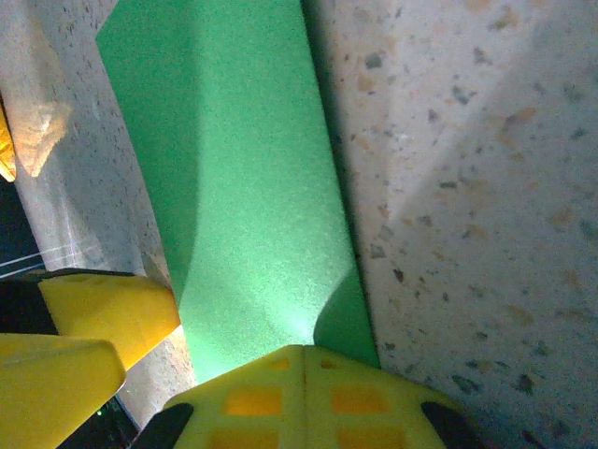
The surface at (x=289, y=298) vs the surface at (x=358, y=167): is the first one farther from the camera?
Yes

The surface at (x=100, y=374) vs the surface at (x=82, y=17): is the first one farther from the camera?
No

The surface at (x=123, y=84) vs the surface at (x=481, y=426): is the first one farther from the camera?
Yes

